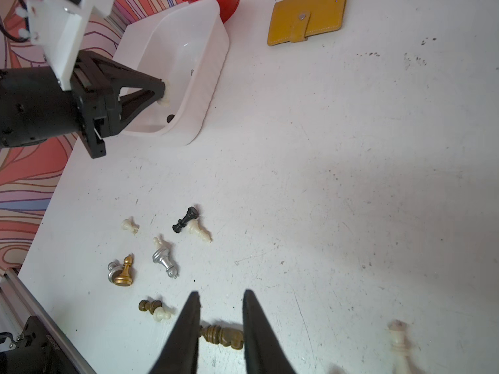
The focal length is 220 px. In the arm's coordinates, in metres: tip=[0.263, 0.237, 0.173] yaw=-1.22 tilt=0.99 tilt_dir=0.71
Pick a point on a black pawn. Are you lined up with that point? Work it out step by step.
Black pawn: at (192, 214)
Where the gripper would land if it went straight down: (300, 293)
Offset right in the picture: about -0.131 m
Offset up in the picture: about 0.092 m
Picture right, in the arm's axes = (cos(yaw), sin(yaw)) = (cos(-1.22), sin(-1.22)) = (0.344, -0.939)
Picture up, in the arm's axes = (-sin(yaw), cos(yaw)) = (0.939, 0.344)
Move = offset right * picture right + offset up * picture up = -0.131 * (0.344, -0.939) + 0.092 * (0.939, 0.344) = (0.041, 0.155) m
Target = tip + move = (0.263, 0.237) + (0.041, 0.155) = (0.304, 0.392) m
Distance to move = sqrt(0.041^2 + 0.155^2) = 0.160 m
Lined up (within 0.02 m)? 0.160 >= 0.02, so no
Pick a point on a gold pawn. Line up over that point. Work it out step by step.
Gold pawn: at (122, 279)
Where the gripper would land if it went straight down: (300, 293)
Offset right in the picture: about -0.250 m
Offset up in the picture: about 0.014 m
Picture right, in the arm's axes = (cos(yaw), sin(yaw)) = (cos(-1.22), sin(-1.22)) = (0.344, -0.939)
Picture up, in the arm's axes = (-sin(yaw), cos(yaw)) = (0.939, 0.344)
Move = offset right * picture right + offset up * picture up = -0.250 * (0.344, -0.939) + 0.014 * (0.939, 0.344) = (-0.073, 0.240) m
Target = tip + move = (0.263, 0.237) + (-0.073, 0.240) = (0.190, 0.477) m
Distance to move = sqrt((-0.073)^2 + 0.240^2) = 0.251 m
Lined up before moving (within 0.02 m)? 0.251 >= 0.02, so no
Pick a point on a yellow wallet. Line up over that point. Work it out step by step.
Yellow wallet: at (307, 14)
Where the gripper would land if it went straight down: (300, 293)
Offset right in the picture: about 0.062 m
Offset up in the picture: about 0.343 m
Picture right, in the arm's axes = (cos(yaw), sin(yaw)) = (cos(-1.22), sin(-1.22)) = (0.344, -0.939)
Picture up, in the arm's axes = (-sin(yaw), cos(yaw)) = (0.939, 0.344)
Move = offset right * picture right + offset up * picture up = 0.062 * (0.344, -0.939) + 0.343 * (0.939, 0.344) = (0.343, 0.060) m
Target = tip + move = (0.263, 0.237) + (0.343, 0.060) = (0.606, 0.297) m
Distance to move = sqrt(0.343^2 + 0.060^2) = 0.348 m
Lined up before moving (within 0.02 m)? 0.348 >= 0.02, so no
